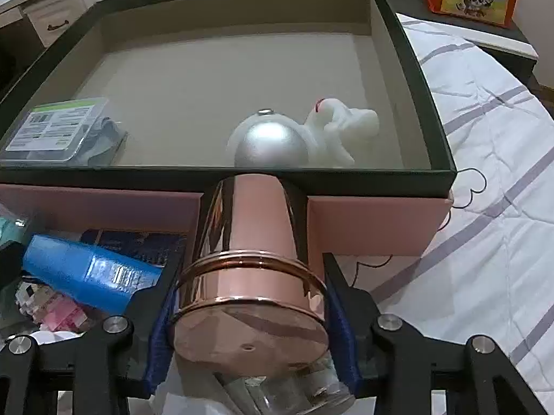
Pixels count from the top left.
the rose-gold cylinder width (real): 36 mm
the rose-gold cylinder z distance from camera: 76 mm
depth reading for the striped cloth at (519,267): 122 mm
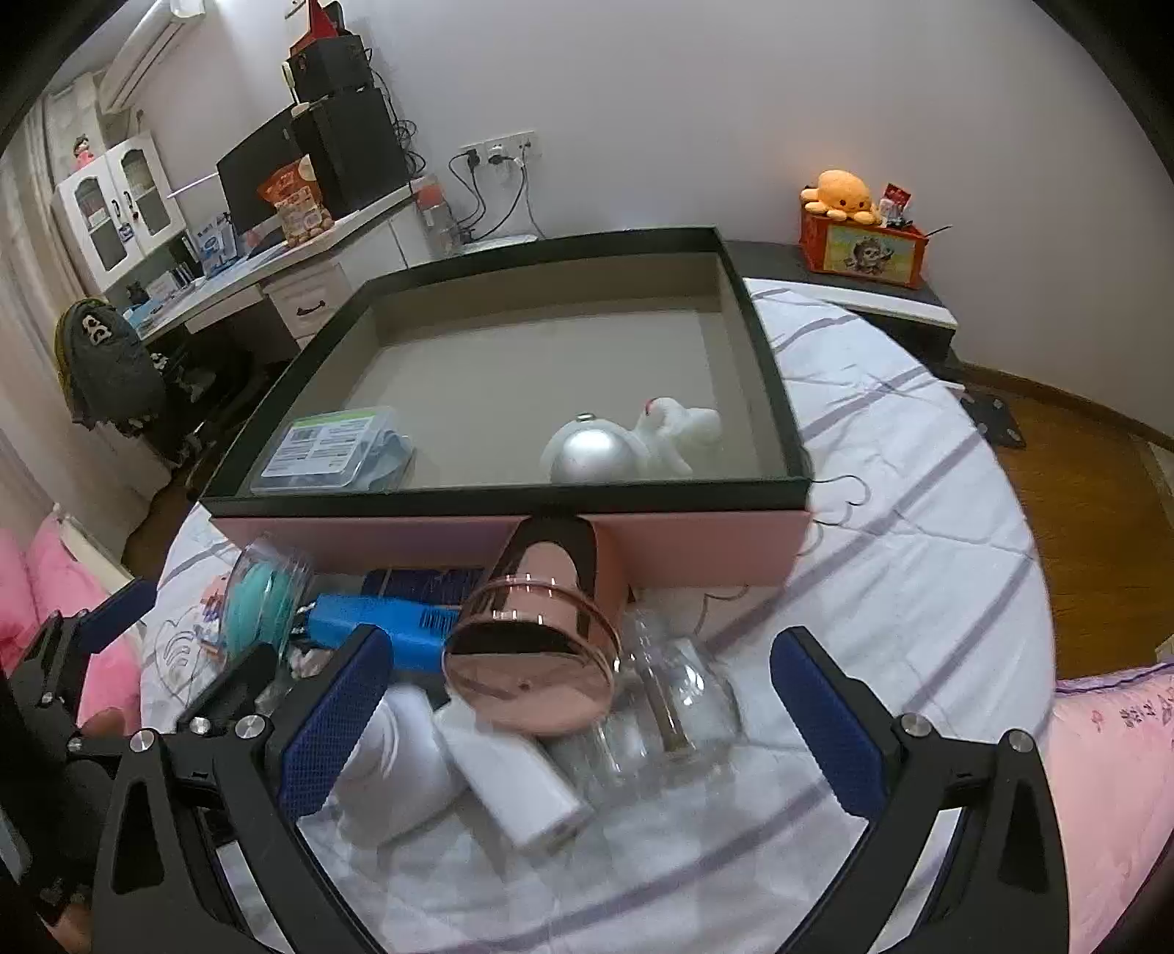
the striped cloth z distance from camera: 142 mm
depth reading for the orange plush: 757 mm
